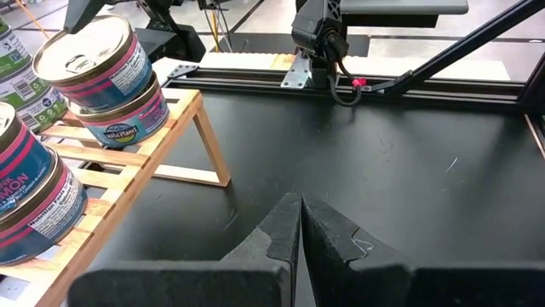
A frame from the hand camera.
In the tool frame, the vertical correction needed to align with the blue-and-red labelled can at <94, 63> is 5.1 centimeters up.
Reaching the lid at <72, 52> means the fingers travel 18.6 centimeters left, 5.9 centimeters up and 15.6 centimeters forward.
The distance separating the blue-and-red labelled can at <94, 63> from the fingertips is 21.2 centimeters.
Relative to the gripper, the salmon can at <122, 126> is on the left.
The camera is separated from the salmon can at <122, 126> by 25.7 centimeters.
